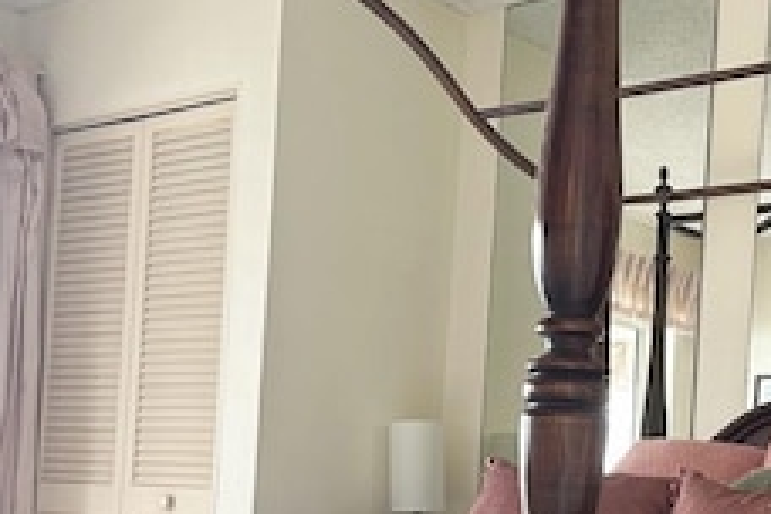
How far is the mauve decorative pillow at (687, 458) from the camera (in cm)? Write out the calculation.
Edges: (624, 453), (761, 464)
Physical size: about 31.2 cm
Apparent size = sqrt((761 - 624)^2 + (464 - 453)^2) = 137 px
Focal length: about 1590 px
Depth = focal length * physical size / apparent size = 1590 * 31.2 / 137 = 362.1 cm
